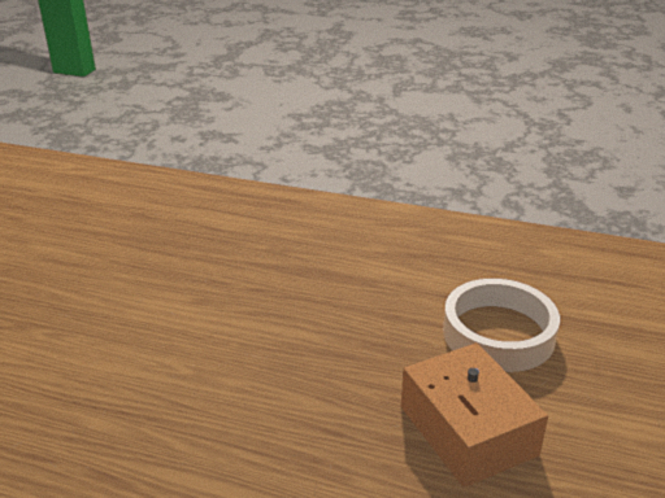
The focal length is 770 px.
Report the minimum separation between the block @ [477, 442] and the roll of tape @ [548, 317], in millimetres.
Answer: roughly 18 mm
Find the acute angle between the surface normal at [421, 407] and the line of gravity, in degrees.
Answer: roughly 90°
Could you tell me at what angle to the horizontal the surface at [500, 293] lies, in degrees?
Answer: roughly 90°
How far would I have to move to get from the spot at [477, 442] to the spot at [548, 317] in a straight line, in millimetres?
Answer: roughly 173 mm
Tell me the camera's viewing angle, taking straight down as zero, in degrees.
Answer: roughly 56°
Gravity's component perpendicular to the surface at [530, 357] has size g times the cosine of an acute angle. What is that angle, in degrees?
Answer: roughly 90°
